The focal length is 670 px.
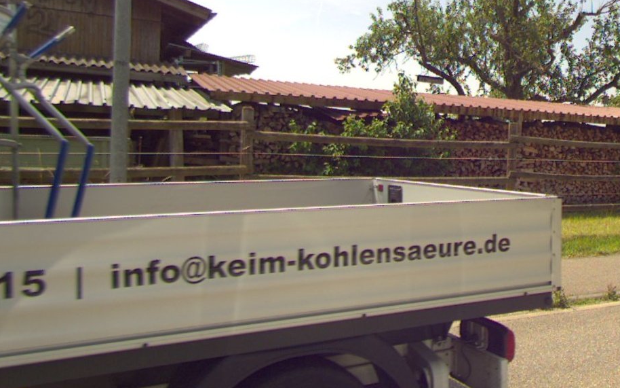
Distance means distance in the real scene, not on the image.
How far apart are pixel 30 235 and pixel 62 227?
1.07ft

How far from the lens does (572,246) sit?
2923mm

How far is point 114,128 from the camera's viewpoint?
2.71 metres

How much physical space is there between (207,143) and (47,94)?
0.54m

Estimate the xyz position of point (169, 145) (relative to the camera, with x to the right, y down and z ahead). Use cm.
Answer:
(-54, -19, 282)

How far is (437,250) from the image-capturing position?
2.69m

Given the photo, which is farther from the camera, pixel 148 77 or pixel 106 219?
pixel 148 77

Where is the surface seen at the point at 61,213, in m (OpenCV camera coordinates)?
(-0.83, 0.06, 2.52)

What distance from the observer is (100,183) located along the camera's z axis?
8.41 feet

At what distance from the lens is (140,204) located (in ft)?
8.54

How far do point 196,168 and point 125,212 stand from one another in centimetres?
30

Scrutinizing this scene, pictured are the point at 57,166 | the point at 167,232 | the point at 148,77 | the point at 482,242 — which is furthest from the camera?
the point at 148,77

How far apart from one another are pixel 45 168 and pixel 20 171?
0.09 metres

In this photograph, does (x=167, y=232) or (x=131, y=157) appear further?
(x=131, y=157)

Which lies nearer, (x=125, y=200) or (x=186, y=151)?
(x=125, y=200)

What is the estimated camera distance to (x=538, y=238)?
2.85 m

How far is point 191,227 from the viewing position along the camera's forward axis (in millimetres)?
2367

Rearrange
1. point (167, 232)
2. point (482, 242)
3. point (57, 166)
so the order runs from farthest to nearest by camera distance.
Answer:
point (482, 242), point (57, 166), point (167, 232)

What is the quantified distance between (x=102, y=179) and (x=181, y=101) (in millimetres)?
463

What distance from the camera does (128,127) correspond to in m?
2.77

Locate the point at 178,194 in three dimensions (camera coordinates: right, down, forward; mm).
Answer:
(-474, -5, 2655)

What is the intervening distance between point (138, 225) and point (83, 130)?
45 cm

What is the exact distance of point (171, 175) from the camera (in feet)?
8.67
